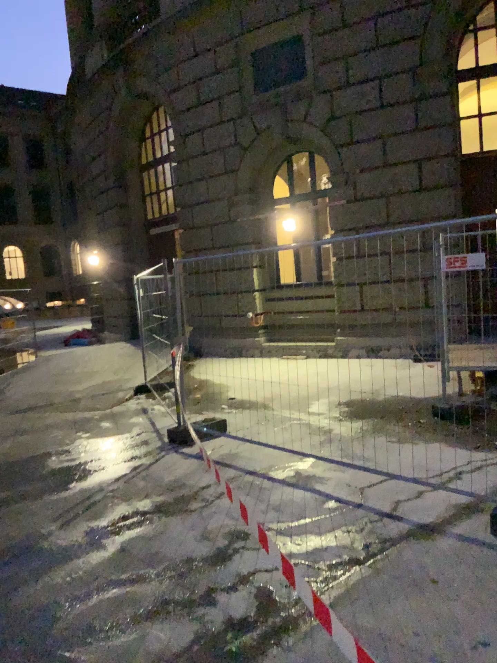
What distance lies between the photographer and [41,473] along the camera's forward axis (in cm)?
497

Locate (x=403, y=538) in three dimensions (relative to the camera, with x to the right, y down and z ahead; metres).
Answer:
(0.97, 1.32, 3.40)

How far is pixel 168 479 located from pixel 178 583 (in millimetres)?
1635

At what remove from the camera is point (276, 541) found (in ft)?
11.4

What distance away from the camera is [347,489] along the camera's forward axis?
4230 millimetres

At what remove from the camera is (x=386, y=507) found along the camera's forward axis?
3.86 m

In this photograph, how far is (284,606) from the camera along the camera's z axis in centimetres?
279

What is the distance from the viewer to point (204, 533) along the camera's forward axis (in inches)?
144

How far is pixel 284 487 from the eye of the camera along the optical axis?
171 inches

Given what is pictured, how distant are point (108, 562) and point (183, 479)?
1.35 m

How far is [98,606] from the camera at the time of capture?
289cm

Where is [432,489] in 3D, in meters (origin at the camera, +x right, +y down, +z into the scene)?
(1.39, 1.24, 4.14)

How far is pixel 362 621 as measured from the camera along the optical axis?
8.43 ft

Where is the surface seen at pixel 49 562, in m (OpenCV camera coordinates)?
(-1.22, 1.46, 3.39)

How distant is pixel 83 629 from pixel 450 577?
1.91 metres
